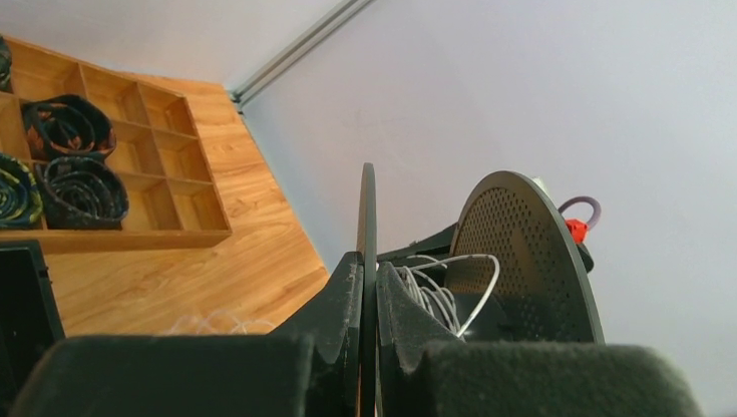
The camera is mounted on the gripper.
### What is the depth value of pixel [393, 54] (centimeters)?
~86.8cm

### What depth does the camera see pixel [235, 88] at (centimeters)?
~97.8cm

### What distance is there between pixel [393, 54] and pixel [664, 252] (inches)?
~24.3in

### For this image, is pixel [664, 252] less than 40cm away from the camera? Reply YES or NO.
NO

